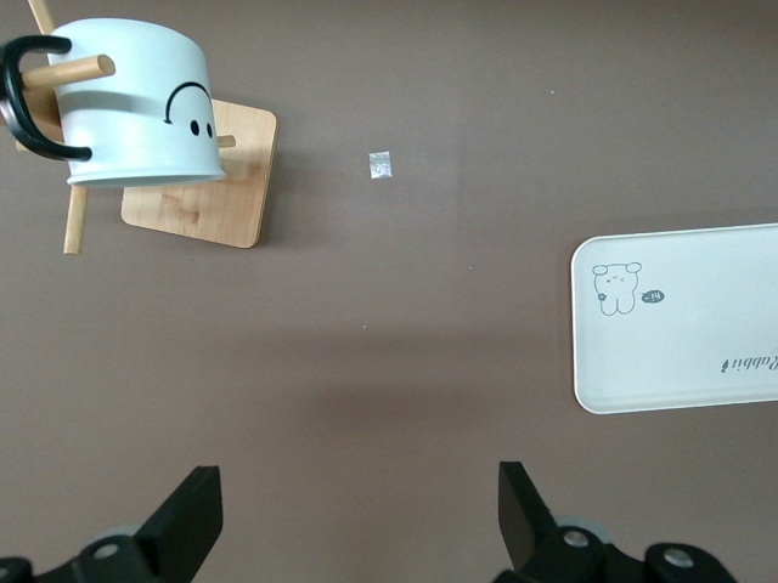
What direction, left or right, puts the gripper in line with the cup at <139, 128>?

Left.

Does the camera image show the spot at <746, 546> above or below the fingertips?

Below.

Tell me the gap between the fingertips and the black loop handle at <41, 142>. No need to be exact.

Roughly 25 cm.

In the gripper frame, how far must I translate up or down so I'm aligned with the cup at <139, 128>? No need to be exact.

Up by 15 cm.

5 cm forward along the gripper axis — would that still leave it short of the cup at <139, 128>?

Yes.

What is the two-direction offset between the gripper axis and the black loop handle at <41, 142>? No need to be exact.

Left by 18 cm; up by 14 cm.

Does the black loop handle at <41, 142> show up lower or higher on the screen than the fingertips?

Higher.

